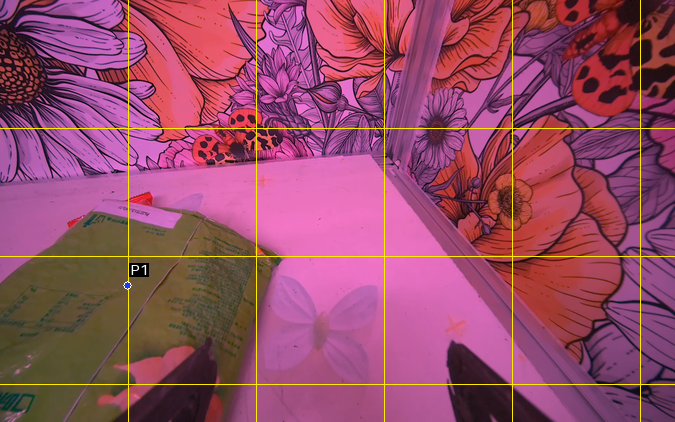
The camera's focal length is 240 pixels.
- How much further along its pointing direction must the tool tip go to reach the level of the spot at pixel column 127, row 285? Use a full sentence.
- Only counting the approach direction, the spot at pixel column 127, row 285 is forward of the fingertip plane by 7.1 cm.
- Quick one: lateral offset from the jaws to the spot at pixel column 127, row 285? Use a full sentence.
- Taken left-right from the claw, the spot at pixel column 127, row 285 is located 14.2 cm left.
